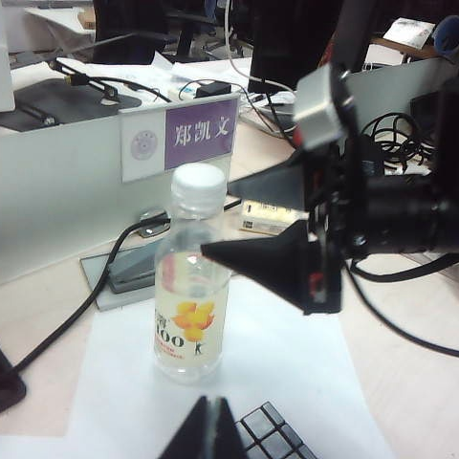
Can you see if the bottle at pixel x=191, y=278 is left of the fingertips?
Yes
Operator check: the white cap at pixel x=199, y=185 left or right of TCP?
Left
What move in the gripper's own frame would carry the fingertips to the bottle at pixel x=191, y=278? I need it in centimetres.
Left 4.2 cm, down 11.8 cm and forward 21.3 cm
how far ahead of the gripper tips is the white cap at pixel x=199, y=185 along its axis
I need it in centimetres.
22.0 cm
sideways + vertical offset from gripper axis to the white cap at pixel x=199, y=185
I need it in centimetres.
Left 3.2 cm and down 4.1 cm
